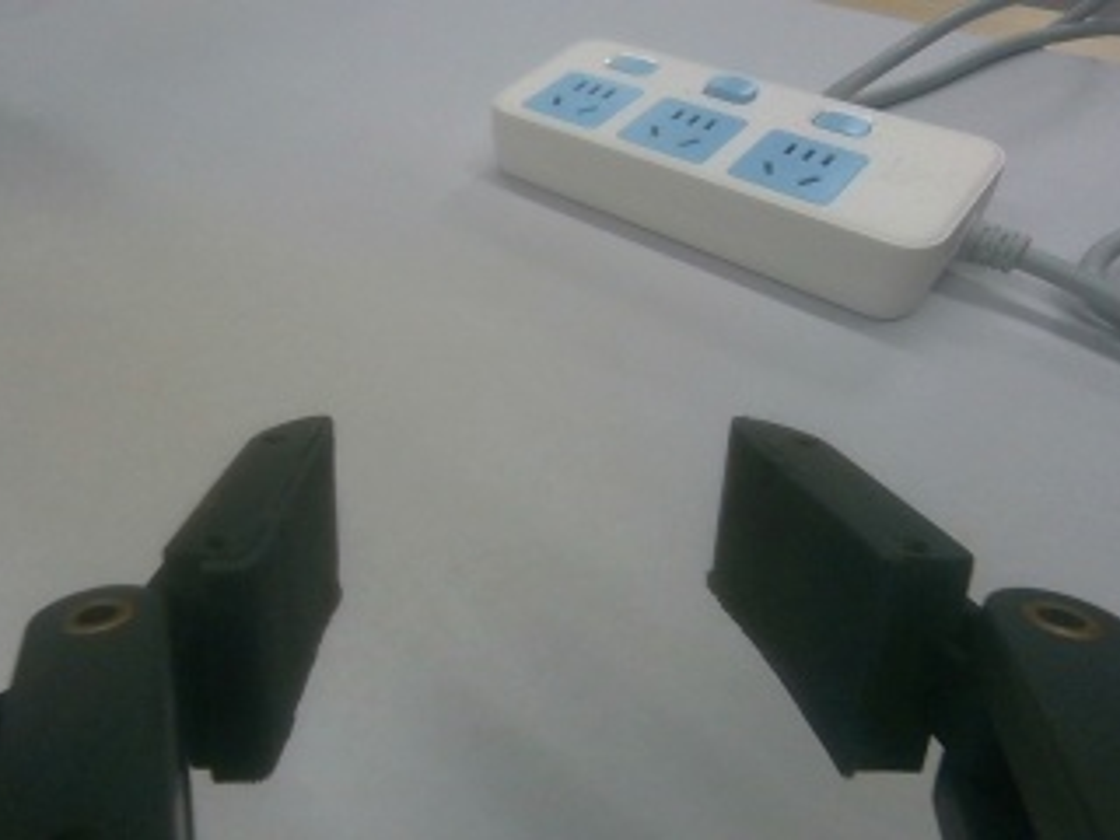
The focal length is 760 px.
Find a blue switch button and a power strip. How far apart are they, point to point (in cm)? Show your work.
Blue switch button: at (635, 64), depth ≈ 29.8 cm
Power strip: at (824, 190), depth ≈ 23.4 cm
Offset in the image plane ≈ 8.2 cm
Depth offset = 29.8 - 23.4 = 6.4 cm
Distance = √(offset in the image plane² + depth offset²) = √(8.2² + 6.4²) = 10.4 cm
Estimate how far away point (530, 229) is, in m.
0.28
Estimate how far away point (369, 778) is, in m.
0.16
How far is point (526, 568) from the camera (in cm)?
19.2
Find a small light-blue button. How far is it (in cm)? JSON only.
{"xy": [733, 89], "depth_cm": 27.4}
